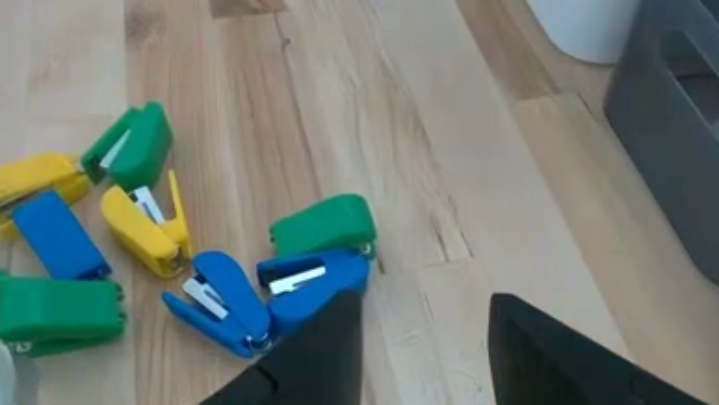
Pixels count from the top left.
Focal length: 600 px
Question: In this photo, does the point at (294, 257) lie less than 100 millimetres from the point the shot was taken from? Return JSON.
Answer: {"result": false}

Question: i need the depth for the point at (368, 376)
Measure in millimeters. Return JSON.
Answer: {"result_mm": 211}

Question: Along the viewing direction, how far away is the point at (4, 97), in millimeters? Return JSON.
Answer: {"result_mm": 277}

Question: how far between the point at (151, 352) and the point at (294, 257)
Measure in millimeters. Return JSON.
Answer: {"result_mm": 60}

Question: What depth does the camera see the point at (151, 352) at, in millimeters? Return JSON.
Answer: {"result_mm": 212}

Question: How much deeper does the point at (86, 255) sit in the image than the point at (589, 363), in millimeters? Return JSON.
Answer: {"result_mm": 140}

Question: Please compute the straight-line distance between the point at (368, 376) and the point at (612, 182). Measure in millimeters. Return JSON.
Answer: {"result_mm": 140}

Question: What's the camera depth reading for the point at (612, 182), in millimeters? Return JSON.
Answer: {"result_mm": 266}

